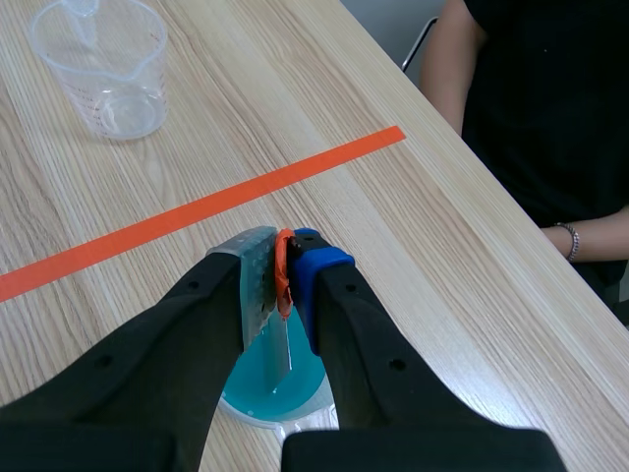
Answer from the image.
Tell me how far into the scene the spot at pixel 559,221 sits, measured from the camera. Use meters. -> 0.566
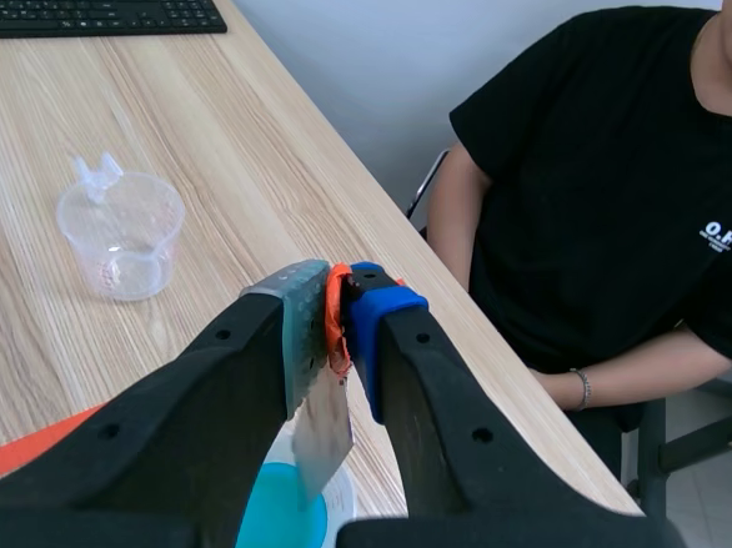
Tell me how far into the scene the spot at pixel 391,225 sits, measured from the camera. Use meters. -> 0.599
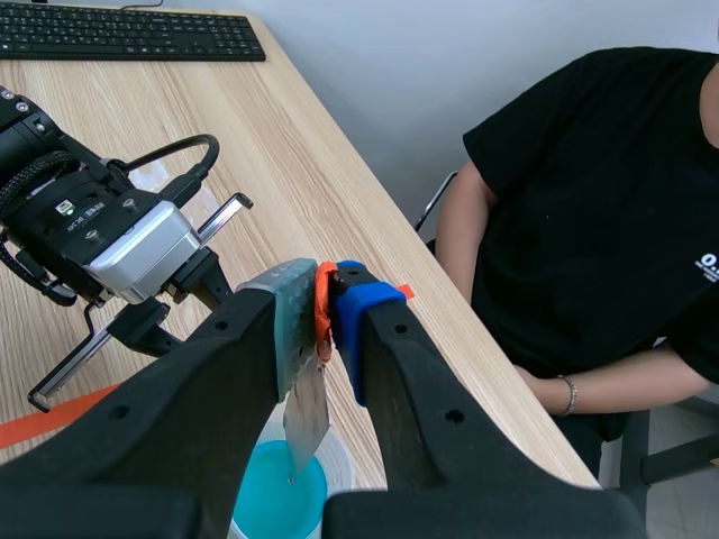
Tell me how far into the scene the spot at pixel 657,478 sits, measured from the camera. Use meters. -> 1.177
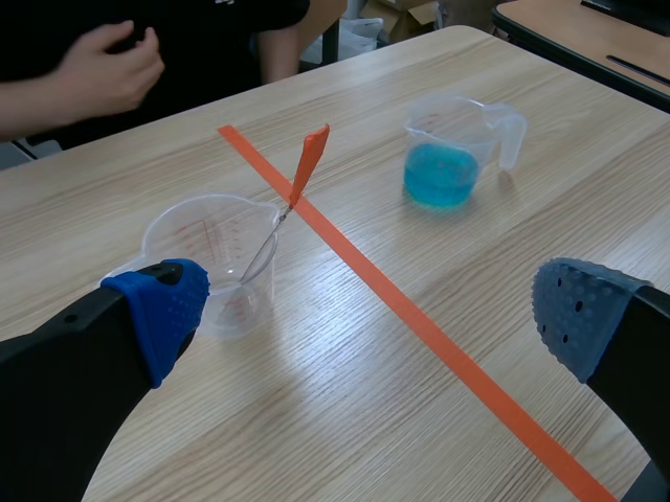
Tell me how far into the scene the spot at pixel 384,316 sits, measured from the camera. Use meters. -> 0.355
